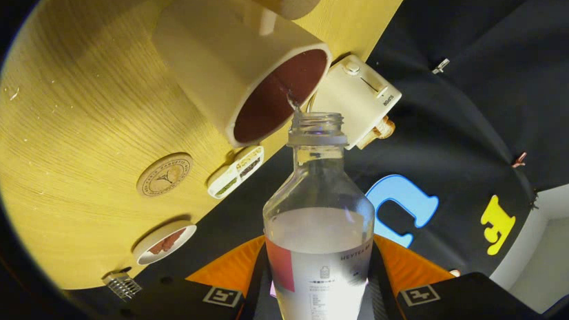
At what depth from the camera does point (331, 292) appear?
0.098 m

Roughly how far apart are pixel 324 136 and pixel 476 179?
1131 millimetres

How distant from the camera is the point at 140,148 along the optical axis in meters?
0.202

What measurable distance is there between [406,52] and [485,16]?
504 millimetres

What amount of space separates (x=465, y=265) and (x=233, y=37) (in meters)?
1.228

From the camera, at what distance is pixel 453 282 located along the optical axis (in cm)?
6.0

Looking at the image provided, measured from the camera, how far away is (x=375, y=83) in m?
0.437

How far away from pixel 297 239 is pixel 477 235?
1163 mm

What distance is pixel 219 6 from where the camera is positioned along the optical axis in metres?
0.093

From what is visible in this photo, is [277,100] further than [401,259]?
Yes

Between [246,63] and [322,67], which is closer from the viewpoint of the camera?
[246,63]

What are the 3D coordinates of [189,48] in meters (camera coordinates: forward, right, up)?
(0.095, -0.052, 0.062)

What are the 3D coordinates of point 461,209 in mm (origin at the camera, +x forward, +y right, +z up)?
(756, 768, -281)

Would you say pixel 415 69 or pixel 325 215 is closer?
pixel 325 215

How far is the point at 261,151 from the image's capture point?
1.553 ft

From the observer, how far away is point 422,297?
0.058m

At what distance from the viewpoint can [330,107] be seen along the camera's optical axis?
0.477m

